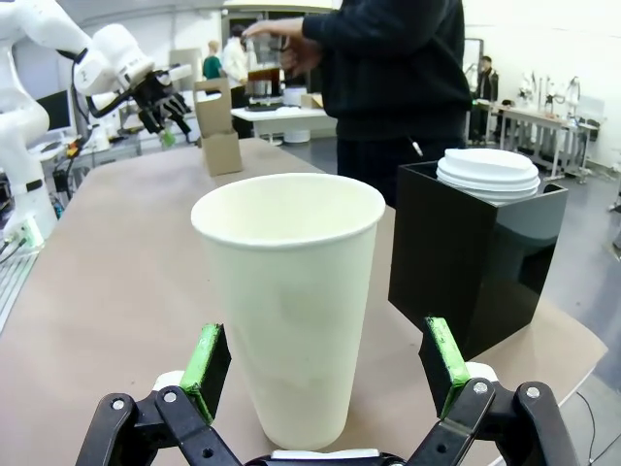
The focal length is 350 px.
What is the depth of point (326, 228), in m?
0.198
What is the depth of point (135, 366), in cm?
27.7
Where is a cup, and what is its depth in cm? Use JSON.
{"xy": [292, 292], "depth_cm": 13.3}
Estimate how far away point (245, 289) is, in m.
0.136
